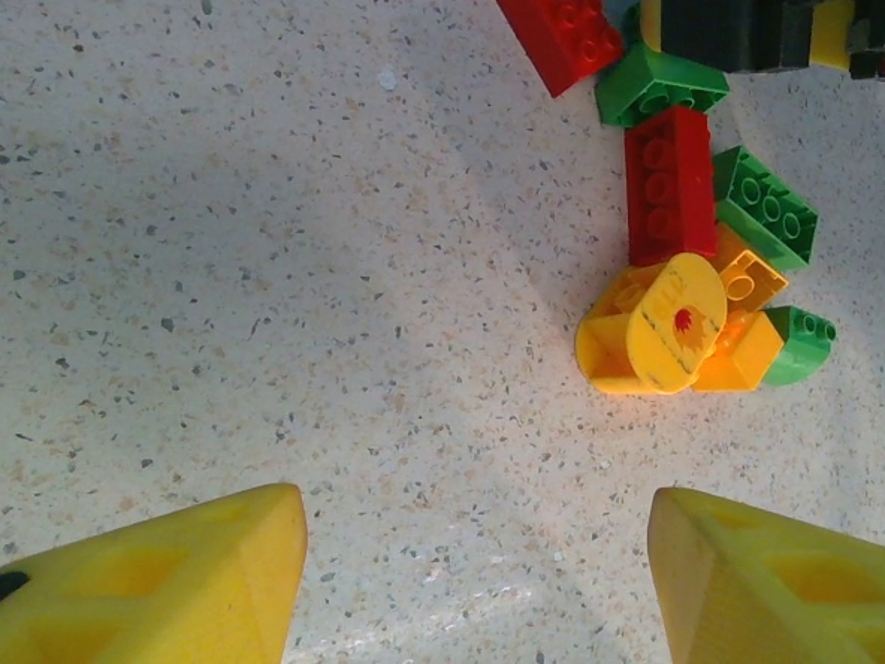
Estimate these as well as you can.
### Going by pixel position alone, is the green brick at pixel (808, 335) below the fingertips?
No.

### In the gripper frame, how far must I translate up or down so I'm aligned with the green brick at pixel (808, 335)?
Down by 62 millimetres.

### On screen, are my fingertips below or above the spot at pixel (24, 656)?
Above.

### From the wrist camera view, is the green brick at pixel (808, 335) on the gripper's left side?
No.

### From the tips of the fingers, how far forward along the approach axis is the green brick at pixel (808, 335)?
168 millimetres.

